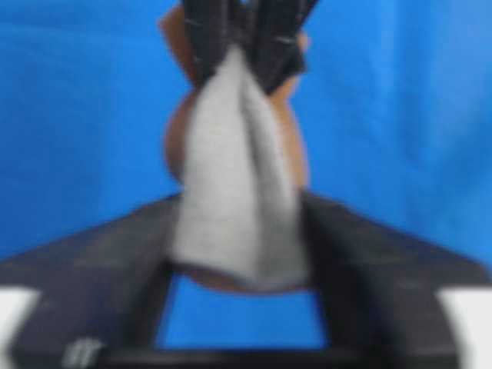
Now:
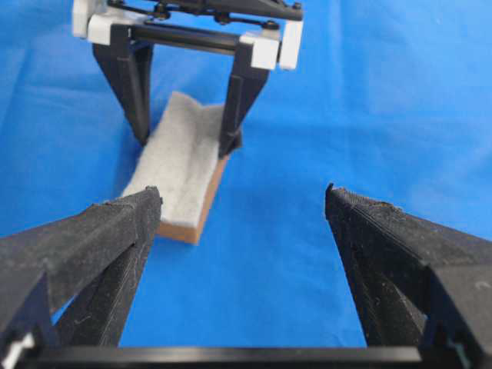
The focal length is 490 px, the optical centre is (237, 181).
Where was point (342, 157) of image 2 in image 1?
[391, 133]
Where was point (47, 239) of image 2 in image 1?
on the gripper
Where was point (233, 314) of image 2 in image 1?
[246, 335]
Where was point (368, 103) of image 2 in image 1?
[431, 55]
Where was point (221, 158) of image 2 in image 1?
moved
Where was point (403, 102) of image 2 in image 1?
[477, 54]
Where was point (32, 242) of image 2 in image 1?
on the gripper
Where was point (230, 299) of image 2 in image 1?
[243, 317]
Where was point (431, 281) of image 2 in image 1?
on the gripper
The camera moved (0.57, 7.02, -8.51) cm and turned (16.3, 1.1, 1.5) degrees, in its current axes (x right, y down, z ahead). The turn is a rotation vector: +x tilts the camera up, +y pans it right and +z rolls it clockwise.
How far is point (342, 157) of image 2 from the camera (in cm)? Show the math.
Match in image 1: (391, 133)
Lens distortion: small
With the camera's turn undone = (391, 133) rotated by (-16.3, -1.1, -1.5) degrees = (383, 270)
Parallax in y = 270 − 157 = 113 px
Pixels from centre = 270 − 181 = 89 px
Depth = (focal length × move down − pixels from centre × move ahead) ÷ parallax = (490 × 7.02 − 89 × (-8.51)) ÷ 113 = (3439.8 − (-757.39)) ÷ 113 = 4197.19 ÷ 113 = 37.1 cm
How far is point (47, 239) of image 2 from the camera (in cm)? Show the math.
Match in image 1: it moves with the camera, so can't triangulate
Depth ≈ 10.9 cm
